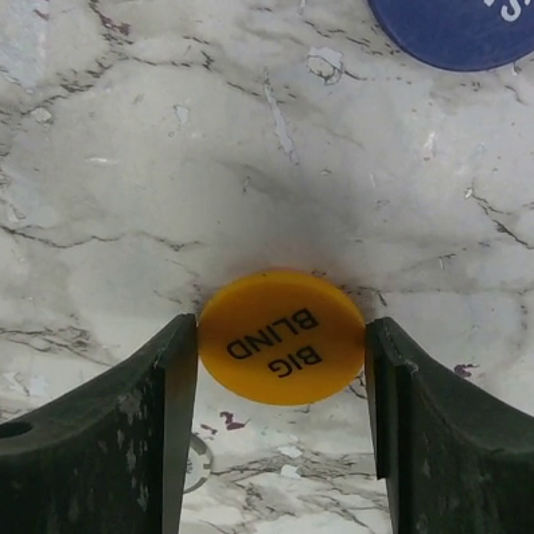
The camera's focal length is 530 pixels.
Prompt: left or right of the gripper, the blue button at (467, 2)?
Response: Right

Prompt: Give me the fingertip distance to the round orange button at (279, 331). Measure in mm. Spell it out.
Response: Five millimetres

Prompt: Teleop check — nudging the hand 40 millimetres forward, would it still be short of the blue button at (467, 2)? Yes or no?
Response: No

